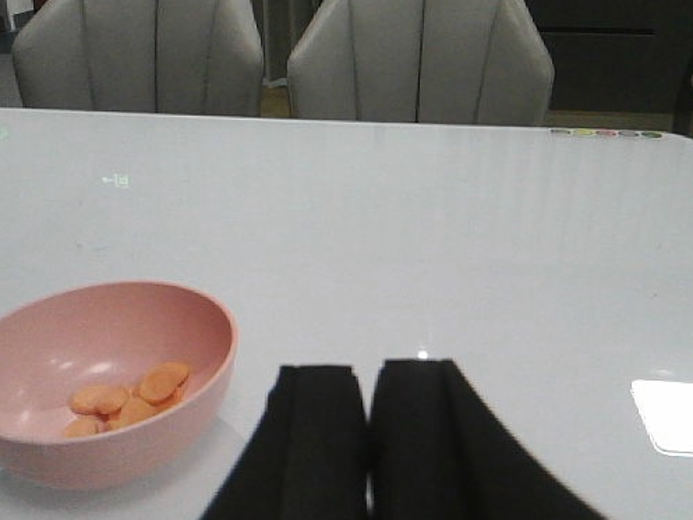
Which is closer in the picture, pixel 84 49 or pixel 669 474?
pixel 669 474

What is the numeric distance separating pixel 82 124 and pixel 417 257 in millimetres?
528

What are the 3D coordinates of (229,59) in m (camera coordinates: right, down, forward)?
(-0.212, -0.364, 1.231)

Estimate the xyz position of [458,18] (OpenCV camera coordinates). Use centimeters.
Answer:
(20.0, -43.2, 121.3)

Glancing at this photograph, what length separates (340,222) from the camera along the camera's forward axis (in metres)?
0.617

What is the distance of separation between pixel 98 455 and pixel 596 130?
74.1 centimetres

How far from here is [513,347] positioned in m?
0.449

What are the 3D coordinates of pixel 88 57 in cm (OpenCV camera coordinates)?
(-49.1, -38.5, 130.1)

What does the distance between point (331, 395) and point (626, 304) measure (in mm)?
437

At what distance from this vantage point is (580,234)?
0.597 m

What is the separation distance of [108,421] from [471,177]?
468 millimetres

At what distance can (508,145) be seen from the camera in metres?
0.808

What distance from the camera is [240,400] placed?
0.399 m

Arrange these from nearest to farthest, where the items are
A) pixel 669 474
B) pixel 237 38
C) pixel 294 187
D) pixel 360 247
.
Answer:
pixel 669 474 < pixel 360 247 < pixel 294 187 < pixel 237 38

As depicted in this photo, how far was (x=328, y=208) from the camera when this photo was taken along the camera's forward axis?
2.116 feet

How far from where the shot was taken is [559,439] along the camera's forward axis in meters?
0.375

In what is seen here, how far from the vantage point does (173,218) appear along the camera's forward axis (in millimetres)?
621

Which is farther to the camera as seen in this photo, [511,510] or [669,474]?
[669,474]

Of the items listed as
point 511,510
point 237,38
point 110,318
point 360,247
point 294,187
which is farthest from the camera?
point 237,38

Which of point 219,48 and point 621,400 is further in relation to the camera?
point 219,48

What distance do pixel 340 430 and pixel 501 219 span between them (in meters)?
0.545

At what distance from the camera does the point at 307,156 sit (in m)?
0.770

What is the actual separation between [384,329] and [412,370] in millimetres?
348
